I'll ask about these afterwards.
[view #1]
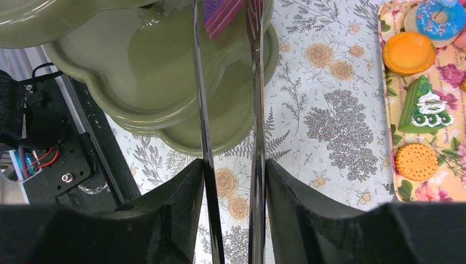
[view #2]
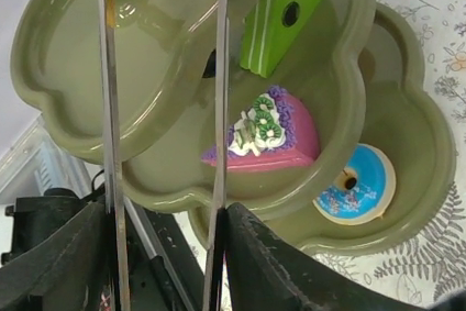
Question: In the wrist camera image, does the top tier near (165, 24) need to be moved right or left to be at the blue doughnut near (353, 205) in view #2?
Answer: right

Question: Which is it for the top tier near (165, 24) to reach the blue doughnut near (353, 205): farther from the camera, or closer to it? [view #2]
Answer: farther

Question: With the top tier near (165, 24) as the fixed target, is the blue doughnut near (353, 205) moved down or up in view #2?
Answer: up

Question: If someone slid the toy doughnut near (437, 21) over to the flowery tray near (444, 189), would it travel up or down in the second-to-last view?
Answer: down

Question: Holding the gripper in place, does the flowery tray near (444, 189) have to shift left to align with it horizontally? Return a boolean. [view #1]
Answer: true

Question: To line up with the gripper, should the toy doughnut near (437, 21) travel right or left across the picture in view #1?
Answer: left

